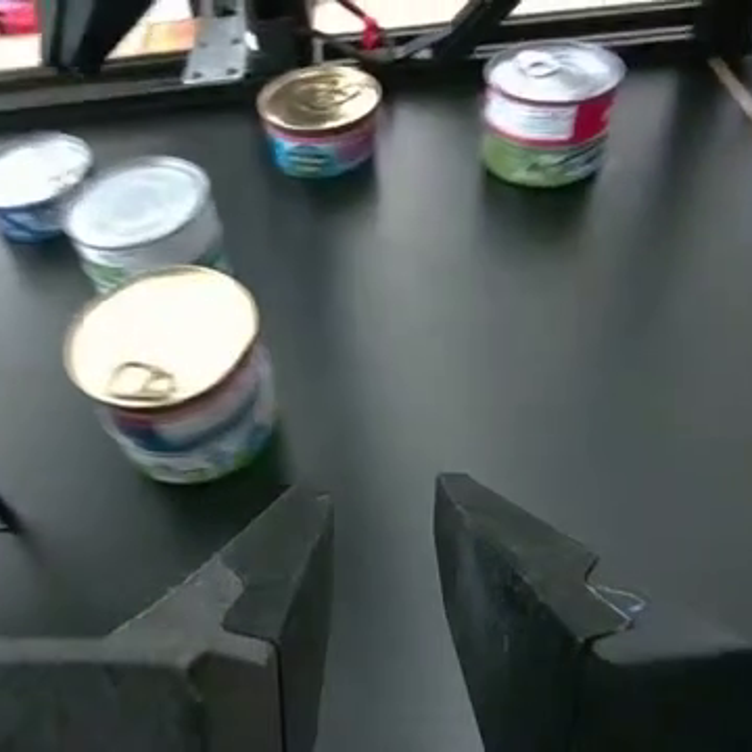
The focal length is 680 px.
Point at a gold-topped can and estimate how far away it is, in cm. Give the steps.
Pixel: (320, 103)
Edges: (264, 121), (374, 121)
Size in pixels = 374 − 264 = 110 px
Real size ≈ 7.8 cm
Depth = focal length × real size ÷ size in pixels = 680 × 7.8 ÷ 110 = 48.2 cm
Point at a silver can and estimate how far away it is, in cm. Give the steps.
Pixel: (143, 220)
Edges: (68, 235), (214, 209)
Size in pixels = √((214 − 68)² + (235 − 209)²) = 148 px
Real size ≈ 8.3 cm
Depth = focal length × real size ÷ size in pixels = 680 × 8.3 ÷ 148 = 38.1 cm
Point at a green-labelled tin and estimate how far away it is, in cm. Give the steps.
Pixel: (537, 168)
Edges: (483, 157), (599, 163)
Size in pixels = √((599 − 483)² + (163 − 157)²) = 116 px
Real size ≈ 7.7 cm
Depth = focal length × real size ÷ size in pixels = 680 × 7.7 ÷ 116 = 45.1 cm
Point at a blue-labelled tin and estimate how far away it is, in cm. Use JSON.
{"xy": [36, 174], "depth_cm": 47.7}
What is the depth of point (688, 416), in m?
0.34
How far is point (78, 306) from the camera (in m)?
0.44
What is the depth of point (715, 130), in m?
0.48
